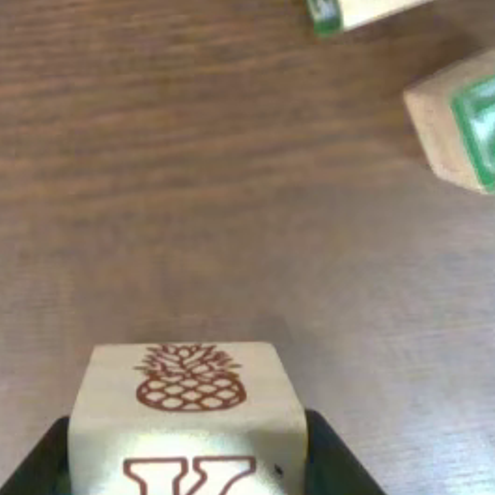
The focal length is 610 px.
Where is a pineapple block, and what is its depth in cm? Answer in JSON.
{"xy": [187, 419], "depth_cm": 7.8}
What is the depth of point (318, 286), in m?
0.200
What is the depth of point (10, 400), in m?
0.206
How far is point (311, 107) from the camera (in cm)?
18.6
